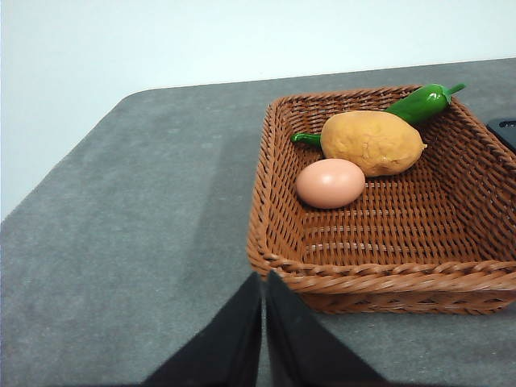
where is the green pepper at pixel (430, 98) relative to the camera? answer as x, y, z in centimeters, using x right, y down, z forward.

(16.4, -9.4, 36.3)

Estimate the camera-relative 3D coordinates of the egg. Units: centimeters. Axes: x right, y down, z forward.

(5.5, -0.9, 30.3)

